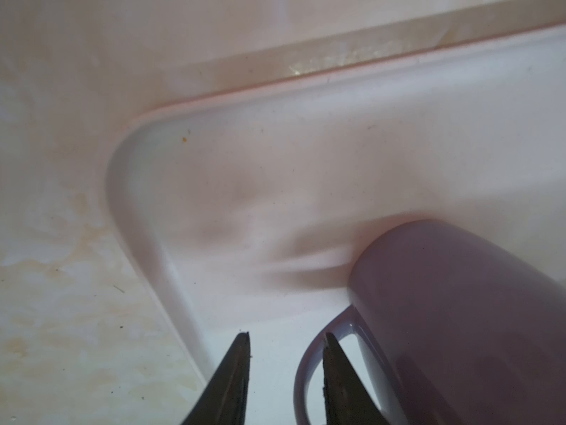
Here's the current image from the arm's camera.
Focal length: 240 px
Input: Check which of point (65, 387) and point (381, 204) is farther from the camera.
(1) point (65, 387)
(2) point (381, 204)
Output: 1
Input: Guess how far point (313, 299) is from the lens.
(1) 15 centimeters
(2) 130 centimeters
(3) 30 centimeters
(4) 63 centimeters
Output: 1
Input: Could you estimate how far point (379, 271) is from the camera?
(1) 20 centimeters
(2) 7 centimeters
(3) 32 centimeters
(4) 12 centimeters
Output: 4
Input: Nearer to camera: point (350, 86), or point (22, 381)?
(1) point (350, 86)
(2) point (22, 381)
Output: 1
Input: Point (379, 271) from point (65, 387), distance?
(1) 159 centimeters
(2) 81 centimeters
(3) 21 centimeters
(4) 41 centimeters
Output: 3
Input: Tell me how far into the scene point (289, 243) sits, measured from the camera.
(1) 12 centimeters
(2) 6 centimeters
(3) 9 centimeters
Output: 1
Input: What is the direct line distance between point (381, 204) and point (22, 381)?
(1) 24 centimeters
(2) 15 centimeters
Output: 1
